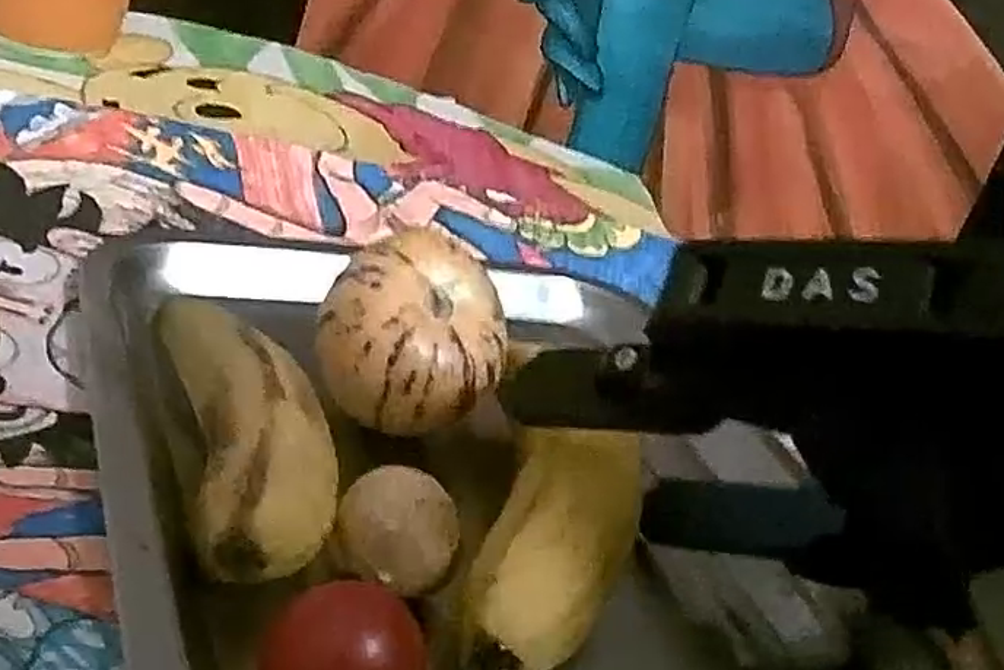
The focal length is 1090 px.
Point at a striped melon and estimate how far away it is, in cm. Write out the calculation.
Position in the image: (410, 333)
Endpoints: (382, 236), (438, 433)
Size in the image = √((438 − 382)² + (433 − 236)²) = 205 px
Real size ≈ 5.3 cm
Depth = focal length × real size / size in the image = 1090 × 5.3 / 205 = 28.2 cm
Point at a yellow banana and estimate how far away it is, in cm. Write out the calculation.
Position in the image: (556, 545)
Endpoints: (488, 530), (610, 589)
Size in the image = √((610 − 488)² + (589 − 530)²) = 136 px
Real size ≈ 2.8 cm
Depth = focal length × real size / size in the image = 1090 × 2.8 / 136 = 22.4 cm
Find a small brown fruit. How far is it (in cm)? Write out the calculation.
Position in the image: (396, 527)
Endpoints: (340, 505), (459, 552)
Size in the image = √((459 − 340)² + (552 − 505)²) = 128 px
Real size ≈ 2.7 cm
Depth = focal length × real size / size in the image = 1090 × 2.7 / 128 = 23.0 cm
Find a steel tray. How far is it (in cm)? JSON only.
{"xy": [145, 581], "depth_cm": 20.0}
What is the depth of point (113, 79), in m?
0.51
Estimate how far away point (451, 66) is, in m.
0.82
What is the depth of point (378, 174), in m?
0.41
